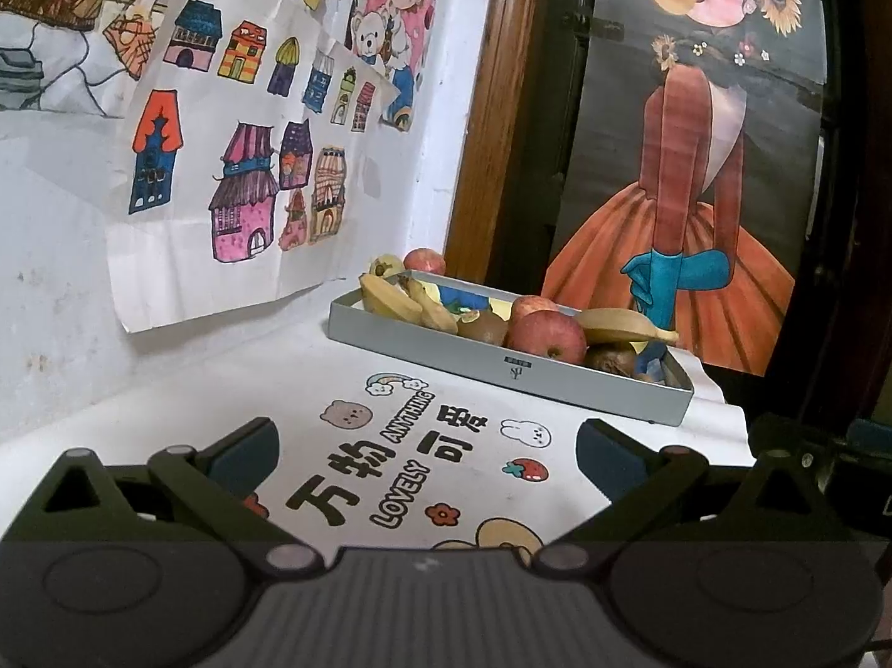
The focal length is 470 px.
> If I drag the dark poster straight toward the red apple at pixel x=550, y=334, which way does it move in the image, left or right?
left
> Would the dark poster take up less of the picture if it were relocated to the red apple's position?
no
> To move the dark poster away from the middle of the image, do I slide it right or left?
right
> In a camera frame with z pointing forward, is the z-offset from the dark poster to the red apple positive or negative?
negative
